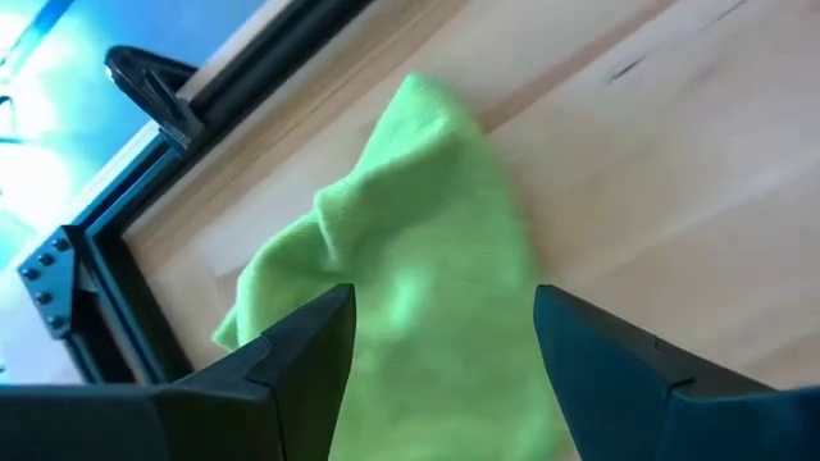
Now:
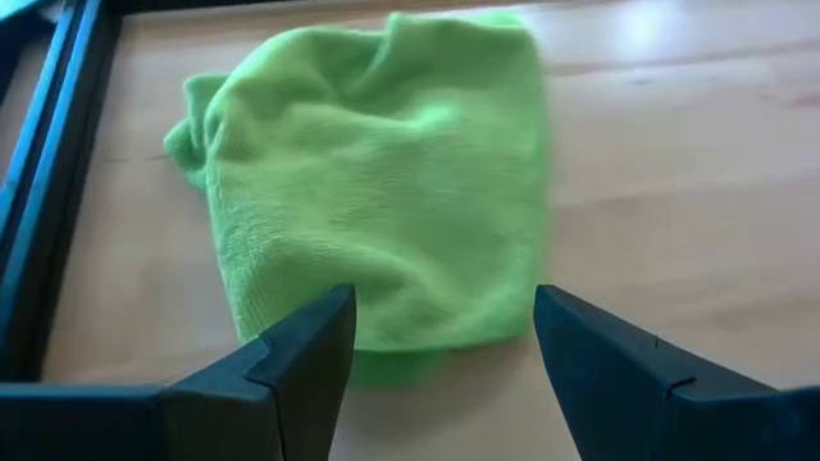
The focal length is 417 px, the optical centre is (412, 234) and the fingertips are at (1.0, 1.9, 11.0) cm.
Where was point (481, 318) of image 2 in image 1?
[523, 454]
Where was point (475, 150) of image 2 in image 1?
[459, 312]
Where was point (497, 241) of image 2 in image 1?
[517, 379]
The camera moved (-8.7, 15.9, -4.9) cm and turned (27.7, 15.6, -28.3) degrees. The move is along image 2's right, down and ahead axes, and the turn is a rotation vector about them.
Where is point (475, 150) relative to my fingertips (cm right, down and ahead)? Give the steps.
Same point in image 1: (459, 312)
Lens distortion: small
Without the rotation = (459, 312) rotated by (-27.7, -15.6, 28.3) degrees = (229, 546)
Shift in y = 546 - 150 = 396 px
Pixels from centre = 546 - 234 = 312 px
Depth = (focal length * move down - pixels from centre * move ahead) / shift = (417 * 15.9 - 312 * (-4.9)) / 396 = (6630.3 - (-1528.8)) / 396 = 8159.1 / 396 = 20.6 cm
Right of the camera = (x - centre x) * depth / focal length = (475 - 412) * 20.6 / 417 = 3.1 cm
Down from the camera = (y - centre y) * depth / focal length = (150 - 234) * 20.6 / 417 = -4.1 cm
From the fingertips = (right, down, depth) - fingertips = (3.1, -4.1, 20.6) - (1.0, 1.9, 11.0) = (2.1, -6.0, 9.6) cm
Would the fingertips close on that exact spot? no
